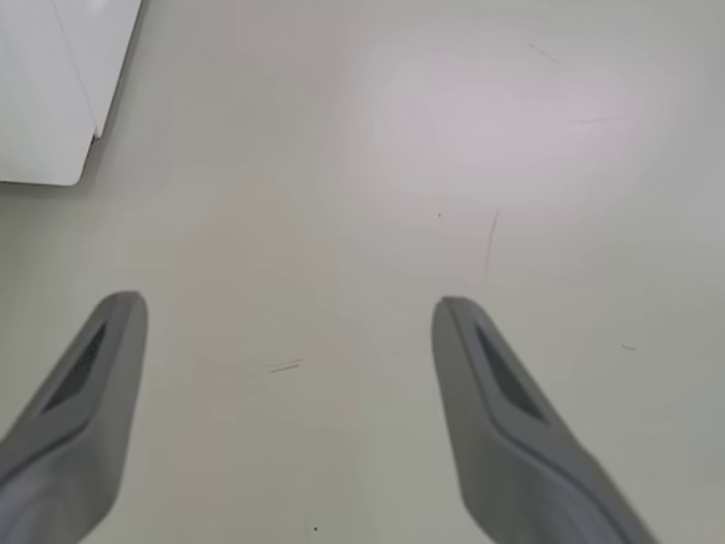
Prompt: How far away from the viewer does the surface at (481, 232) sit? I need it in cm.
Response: 40.5

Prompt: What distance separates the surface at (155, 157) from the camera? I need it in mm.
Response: 413

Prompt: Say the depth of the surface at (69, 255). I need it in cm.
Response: 38.0

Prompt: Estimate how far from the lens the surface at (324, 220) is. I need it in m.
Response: 0.402

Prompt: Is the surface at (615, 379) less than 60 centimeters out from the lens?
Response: yes

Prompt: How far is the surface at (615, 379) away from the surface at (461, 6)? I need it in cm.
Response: 26.2

